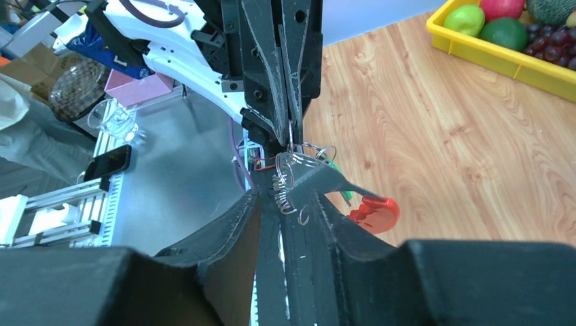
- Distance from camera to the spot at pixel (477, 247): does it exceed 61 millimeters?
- No
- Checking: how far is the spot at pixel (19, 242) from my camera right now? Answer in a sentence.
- The depth of the spot at pixel (19, 242) is 710 millimeters.
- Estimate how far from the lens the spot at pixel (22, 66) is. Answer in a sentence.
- The distance from the camera to the spot at pixel (22, 66) is 2286 millimeters.
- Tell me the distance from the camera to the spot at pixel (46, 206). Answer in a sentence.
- The distance between the lens and the spot at pixel (46, 206) is 773 millimeters.
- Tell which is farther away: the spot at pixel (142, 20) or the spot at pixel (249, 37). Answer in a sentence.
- Of the pair the spot at pixel (142, 20) and the spot at pixel (249, 37), the one farther out is the spot at pixel (142, 20).
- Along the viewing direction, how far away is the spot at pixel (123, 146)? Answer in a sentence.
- The z-distance from the camera to the spot at pixel (123, 146) is 768 millimeters.
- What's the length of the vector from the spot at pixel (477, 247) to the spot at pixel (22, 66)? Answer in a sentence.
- From the spot at pixel (477, 247) to the spot at pixel (22, 66) it is 3171 millimeters.
